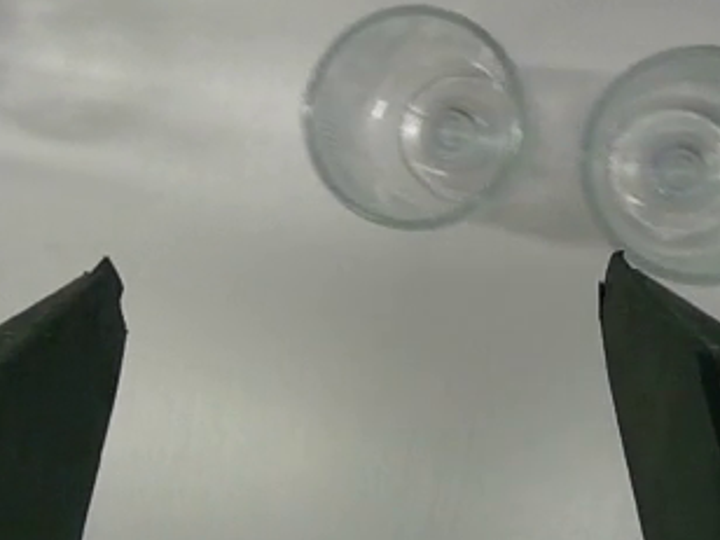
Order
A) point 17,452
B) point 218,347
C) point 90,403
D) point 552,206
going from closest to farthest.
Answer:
point 17,452 < point 90,403 < point 552,206 < point 218,347

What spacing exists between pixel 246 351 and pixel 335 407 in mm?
47

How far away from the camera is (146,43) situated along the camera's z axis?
0.413 m

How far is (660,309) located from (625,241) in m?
0.256

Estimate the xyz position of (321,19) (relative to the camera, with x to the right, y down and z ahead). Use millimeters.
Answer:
(-17, -109, 391)

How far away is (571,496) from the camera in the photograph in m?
0.383

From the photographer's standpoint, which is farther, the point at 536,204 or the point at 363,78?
the point at 536,204

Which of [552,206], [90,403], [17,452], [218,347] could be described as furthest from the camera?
[218,347]

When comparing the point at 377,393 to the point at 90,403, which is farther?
the point at 377,393

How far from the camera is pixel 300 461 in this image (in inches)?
16.23

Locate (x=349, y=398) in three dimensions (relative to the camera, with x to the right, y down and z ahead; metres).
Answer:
(-0.004, 0.054, 0.404)

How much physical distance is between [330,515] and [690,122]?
8.85 inches

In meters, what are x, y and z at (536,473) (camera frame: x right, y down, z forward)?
(0.073, 0.083, 0.386)

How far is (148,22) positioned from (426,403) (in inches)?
8.27

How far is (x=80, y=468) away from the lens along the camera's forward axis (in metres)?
0.134

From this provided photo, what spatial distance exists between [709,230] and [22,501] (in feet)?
1.006

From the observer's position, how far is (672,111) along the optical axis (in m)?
0.358

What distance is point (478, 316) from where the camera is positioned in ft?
1.267

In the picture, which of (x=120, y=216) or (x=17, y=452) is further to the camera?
(x=120, y=216)

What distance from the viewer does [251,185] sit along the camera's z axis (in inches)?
15.99

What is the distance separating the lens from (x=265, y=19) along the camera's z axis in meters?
0.398

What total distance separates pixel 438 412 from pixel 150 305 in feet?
0.454

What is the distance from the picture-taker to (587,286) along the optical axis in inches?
14.70
